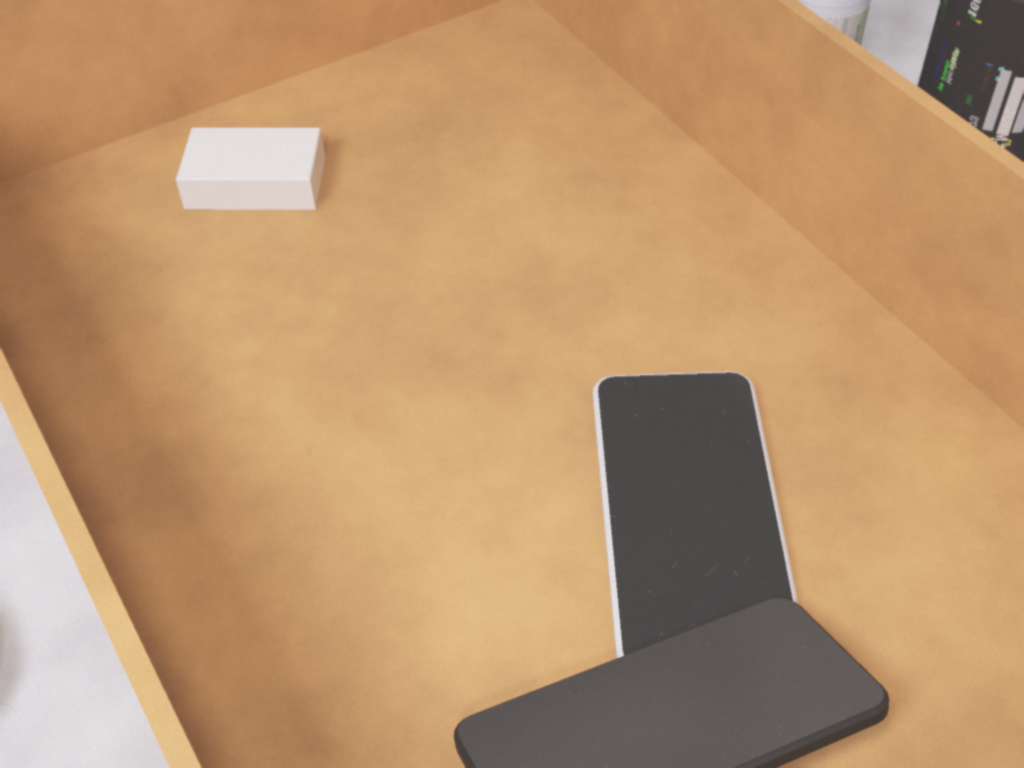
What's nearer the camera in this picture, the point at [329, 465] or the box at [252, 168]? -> The point at [329, 465] sits closer.
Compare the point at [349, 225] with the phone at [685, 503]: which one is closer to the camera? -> the phone at [685, 503]
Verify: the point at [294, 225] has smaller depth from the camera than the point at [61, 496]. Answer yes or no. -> No.
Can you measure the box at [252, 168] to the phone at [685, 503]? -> I get 30.2 cm.
